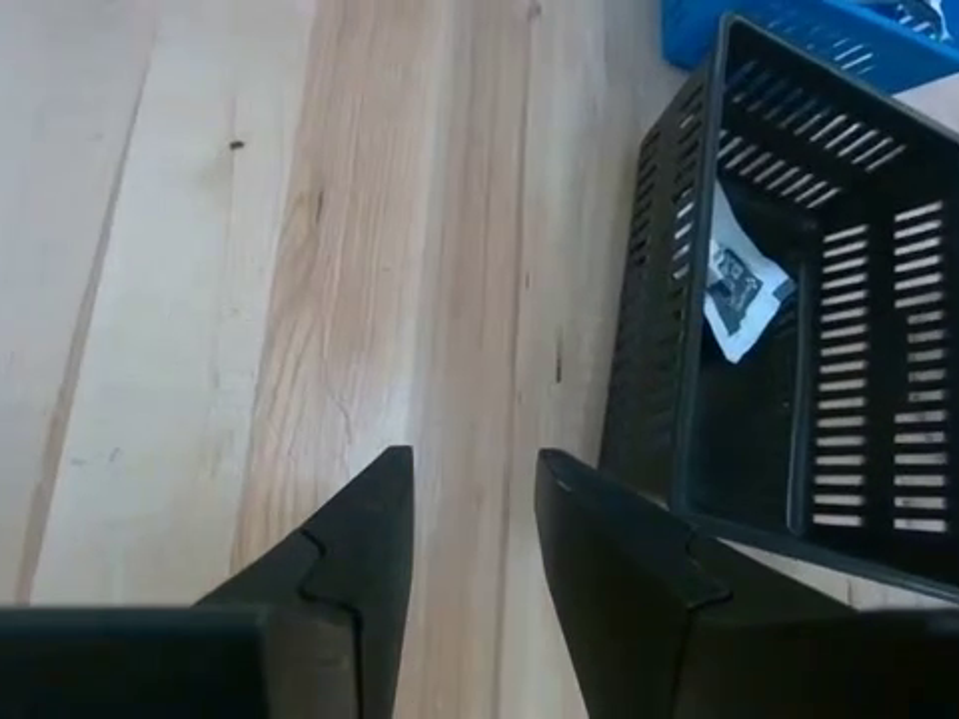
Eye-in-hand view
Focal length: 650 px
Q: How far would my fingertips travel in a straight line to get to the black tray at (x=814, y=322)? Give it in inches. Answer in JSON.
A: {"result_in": 7.8}
